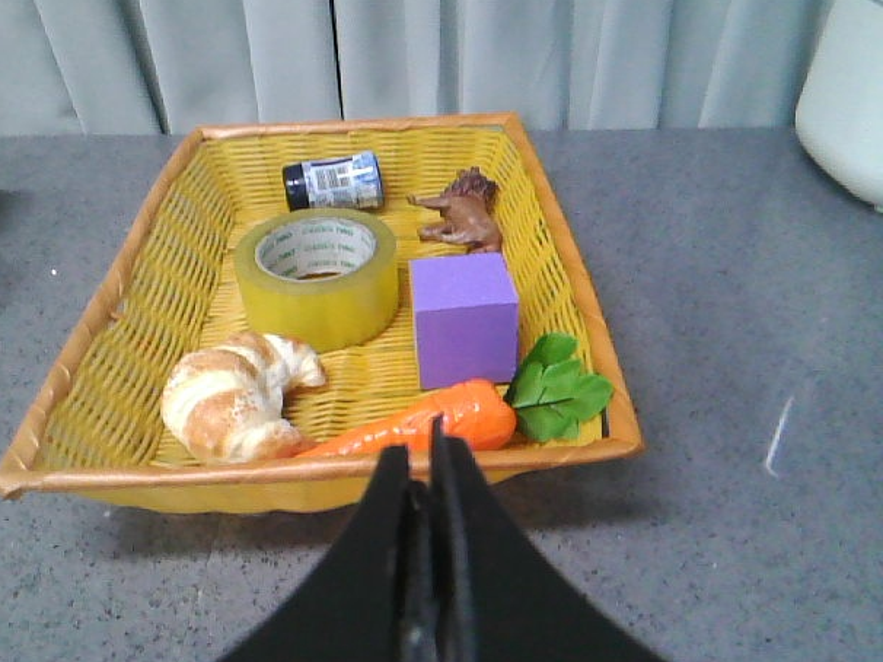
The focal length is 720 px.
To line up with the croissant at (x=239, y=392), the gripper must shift left.
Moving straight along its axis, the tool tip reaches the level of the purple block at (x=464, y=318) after 28.4 centimetres.
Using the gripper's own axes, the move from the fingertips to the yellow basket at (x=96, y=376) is 17.8 centimetres left, 10.7 centimetres down and 25.7 centimetres forward.
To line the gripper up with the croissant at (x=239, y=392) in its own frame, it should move 9.5 centimetres left and 10.5 centimetres down.
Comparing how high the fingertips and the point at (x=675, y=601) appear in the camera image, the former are higher.
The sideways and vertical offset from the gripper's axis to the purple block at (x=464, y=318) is 2.5 centimetres right and 8.3 centimetres down.
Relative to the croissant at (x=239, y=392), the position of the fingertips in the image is lower.
